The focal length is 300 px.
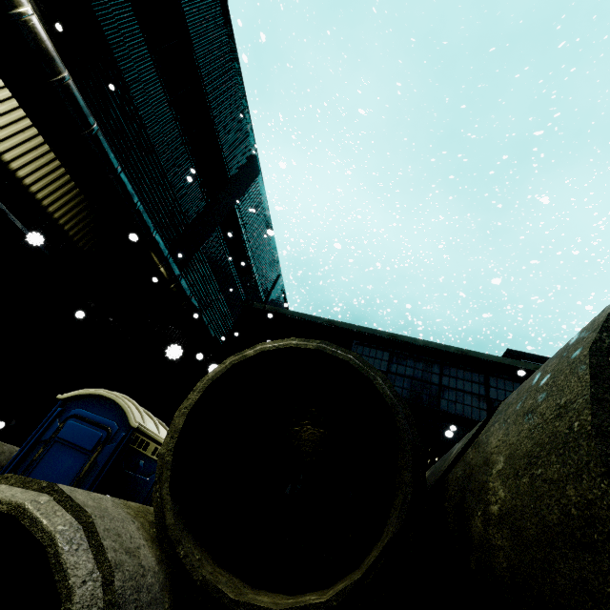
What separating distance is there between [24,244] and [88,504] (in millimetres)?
7075

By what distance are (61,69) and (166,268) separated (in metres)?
4.48

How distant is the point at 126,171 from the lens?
8.38 m

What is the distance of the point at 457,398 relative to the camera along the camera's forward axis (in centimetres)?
820

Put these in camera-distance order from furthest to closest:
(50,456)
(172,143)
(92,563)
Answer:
(172,143), (50,456), (92,563)

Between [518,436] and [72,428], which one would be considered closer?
[518,436]

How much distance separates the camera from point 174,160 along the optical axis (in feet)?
32.7

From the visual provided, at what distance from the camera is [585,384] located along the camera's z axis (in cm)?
102

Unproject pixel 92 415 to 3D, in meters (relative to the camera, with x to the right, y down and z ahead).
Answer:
(-3.20, 1.66, 4.61)

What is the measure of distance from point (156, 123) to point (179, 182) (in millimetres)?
1810

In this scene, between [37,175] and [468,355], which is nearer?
[37,175]

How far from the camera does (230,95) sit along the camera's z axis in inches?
471

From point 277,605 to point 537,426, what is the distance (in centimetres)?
186

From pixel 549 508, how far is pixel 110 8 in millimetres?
11175

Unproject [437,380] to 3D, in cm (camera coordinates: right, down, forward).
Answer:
(370, 213, 855)

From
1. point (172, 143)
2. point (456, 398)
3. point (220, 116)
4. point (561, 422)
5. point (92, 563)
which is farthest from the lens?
point (220, 116)

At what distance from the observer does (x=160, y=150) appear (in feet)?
30.6

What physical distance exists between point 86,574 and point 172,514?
0.66 m

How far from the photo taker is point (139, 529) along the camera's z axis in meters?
2.00

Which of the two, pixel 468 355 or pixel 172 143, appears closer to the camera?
pixel 468 355

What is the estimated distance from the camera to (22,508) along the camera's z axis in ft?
5.28

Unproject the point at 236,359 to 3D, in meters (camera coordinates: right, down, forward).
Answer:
(-0.63, 0.51, 2.82)

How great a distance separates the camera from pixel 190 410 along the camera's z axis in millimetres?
2562
